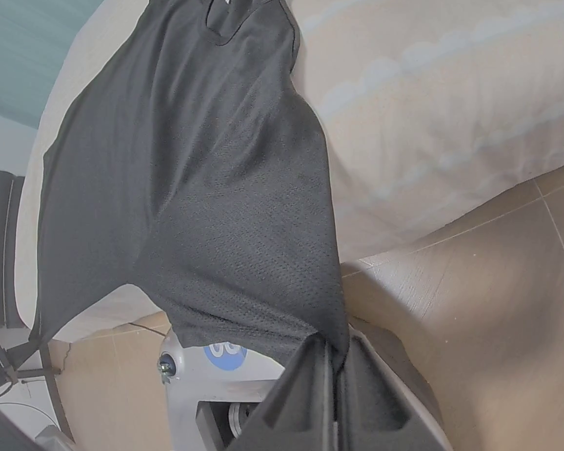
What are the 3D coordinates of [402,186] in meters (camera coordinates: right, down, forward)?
(0.083, -0.026, 0.161)

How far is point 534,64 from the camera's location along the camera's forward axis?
86 mm

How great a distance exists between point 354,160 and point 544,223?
1.716ft

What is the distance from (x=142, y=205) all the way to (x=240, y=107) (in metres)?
0.144

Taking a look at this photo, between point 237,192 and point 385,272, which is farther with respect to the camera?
point 385,272

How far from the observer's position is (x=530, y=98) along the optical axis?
0.099 m

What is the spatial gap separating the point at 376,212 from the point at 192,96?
7.71 inches

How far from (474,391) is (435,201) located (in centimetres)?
49.1

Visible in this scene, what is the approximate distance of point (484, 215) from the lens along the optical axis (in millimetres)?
422

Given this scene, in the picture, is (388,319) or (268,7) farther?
(388,319)

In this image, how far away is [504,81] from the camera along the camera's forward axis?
99 millimetres

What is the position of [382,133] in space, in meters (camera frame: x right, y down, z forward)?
(0.060, -0.055, 0.137)

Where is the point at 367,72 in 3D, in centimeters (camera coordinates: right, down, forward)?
(5.0, -9.4, 13.2)

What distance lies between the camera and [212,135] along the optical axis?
191mm

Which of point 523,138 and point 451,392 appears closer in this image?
point 523,138

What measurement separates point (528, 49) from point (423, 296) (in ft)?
1.588

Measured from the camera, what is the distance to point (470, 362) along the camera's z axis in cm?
39.3

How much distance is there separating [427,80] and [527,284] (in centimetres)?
50.9

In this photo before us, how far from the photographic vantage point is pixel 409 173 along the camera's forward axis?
0.497ft

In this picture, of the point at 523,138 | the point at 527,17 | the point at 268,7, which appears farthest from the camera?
the point at 268,7

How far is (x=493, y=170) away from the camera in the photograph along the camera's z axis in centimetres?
15.4

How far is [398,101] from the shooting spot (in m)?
0.126

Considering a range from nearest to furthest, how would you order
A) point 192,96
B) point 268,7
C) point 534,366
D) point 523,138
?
1. point 523,138
2. point 268,7
3. point 192,96
4. point 534,366
